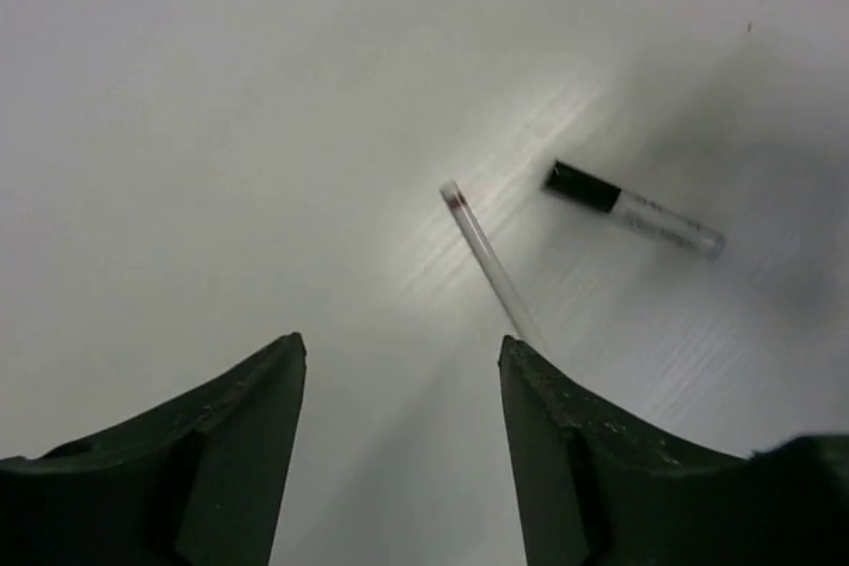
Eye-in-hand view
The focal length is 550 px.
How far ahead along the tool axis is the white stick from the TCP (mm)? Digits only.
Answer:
82
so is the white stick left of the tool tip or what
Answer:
No
